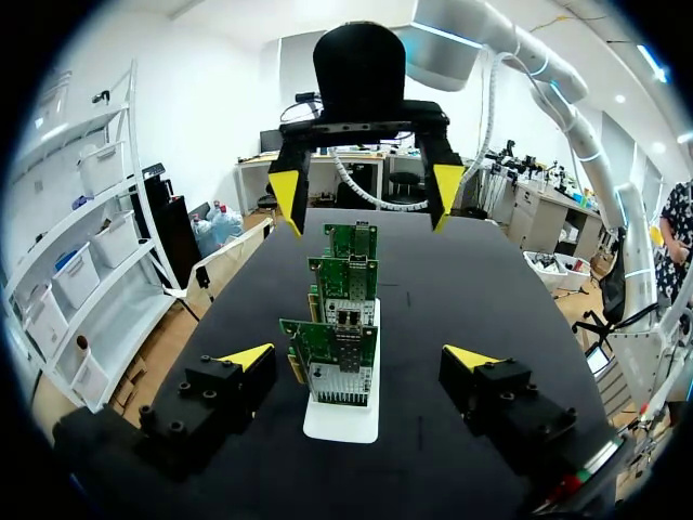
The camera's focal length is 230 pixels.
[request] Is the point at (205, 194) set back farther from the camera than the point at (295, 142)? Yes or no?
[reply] yes
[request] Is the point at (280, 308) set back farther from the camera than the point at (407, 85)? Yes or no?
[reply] no
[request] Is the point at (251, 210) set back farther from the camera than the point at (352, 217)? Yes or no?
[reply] yes
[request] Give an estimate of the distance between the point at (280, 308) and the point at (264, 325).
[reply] around 4.4 cm
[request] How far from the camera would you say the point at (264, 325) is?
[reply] around 32.6 cm
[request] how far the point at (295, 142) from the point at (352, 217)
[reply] around 52.6 cm
